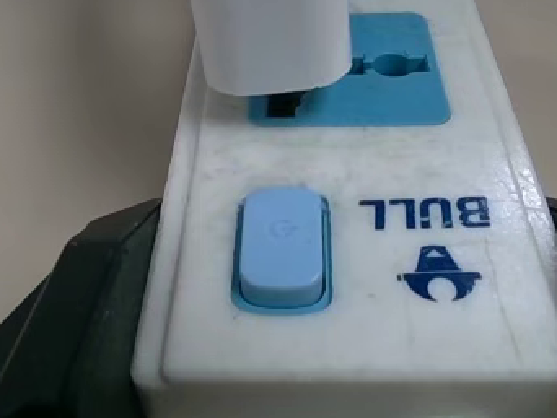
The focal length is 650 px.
Estimate how far from the lens the pale blue rocker switch @ x=280, y=249 is. Answer: 3.3 inches
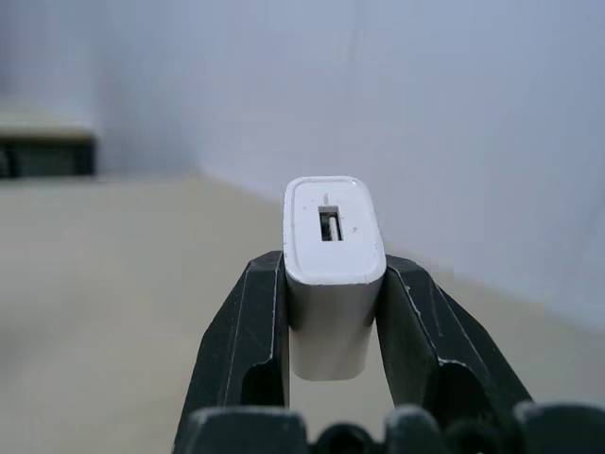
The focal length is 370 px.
Estimate how far from the lens the charger @ x=332, y=256 is. Answer: 3.2 inches
